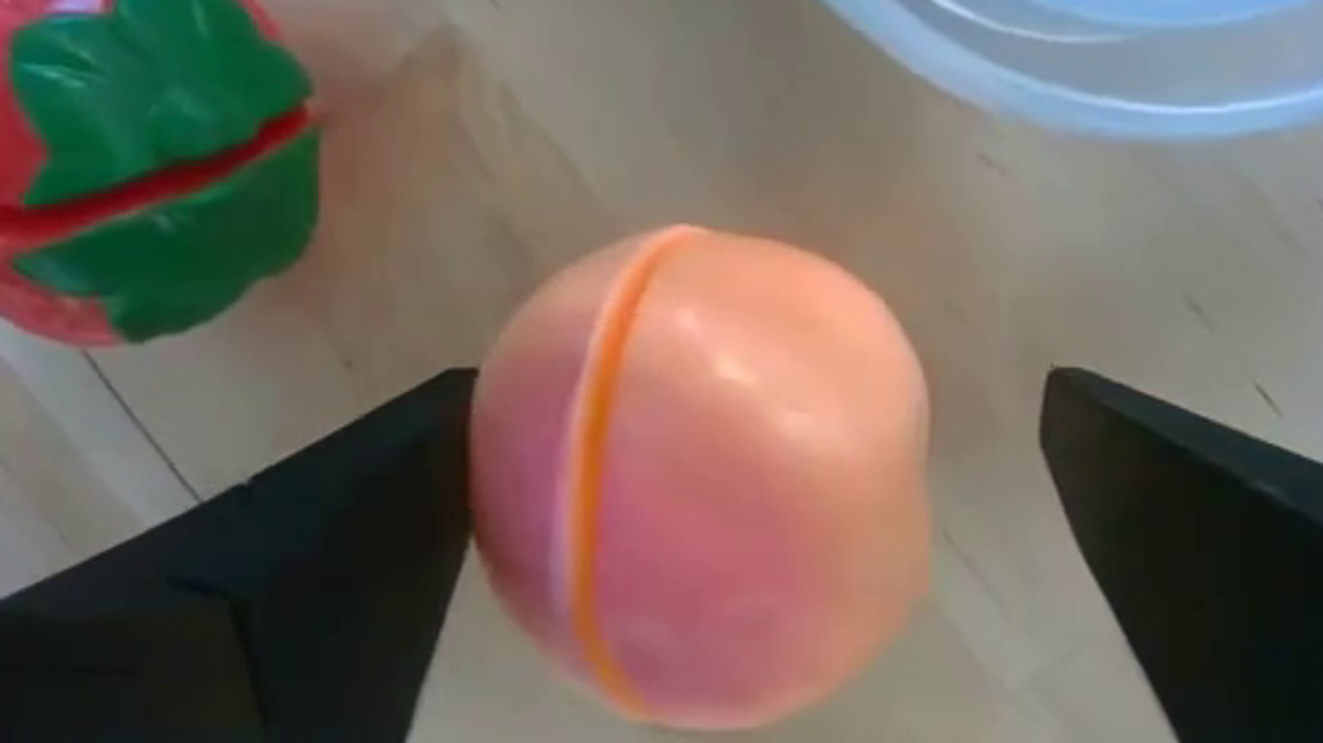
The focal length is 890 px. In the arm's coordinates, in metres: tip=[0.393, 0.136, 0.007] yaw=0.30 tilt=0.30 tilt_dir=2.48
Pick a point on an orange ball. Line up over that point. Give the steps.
Orange ball: at (700, 444)
Spot straight below the gripper: (790, 405)
Error right in the picture ≈ -0.006 m
Error up in the picture ≈ 0.004 m
Picture right, in the arm's axes = (cos(yaw), sin(yaw)) = (cos(0.30), sin(0.30)) = (0.955, 0.296)
Picture up, in the arm's axes = (-sin(yaw), cos(yaw)) = (-0.296, 0.955)
Move = error right · picture right + error up · picture up = -0.006 · (0.955, 0.296) + 0.004 · (-0.296, 0.955) = (-0.007, 0.002) m
Goal = tip + move = (0.393, 0.136) + (-0.007, 0.002) = (0.386, 0.138) m
Length of the move = √((-0.007)² + 0.002²) = 0.007 m
Lined up already (within 0.02 m)? 0.007 < 0.02, so yes
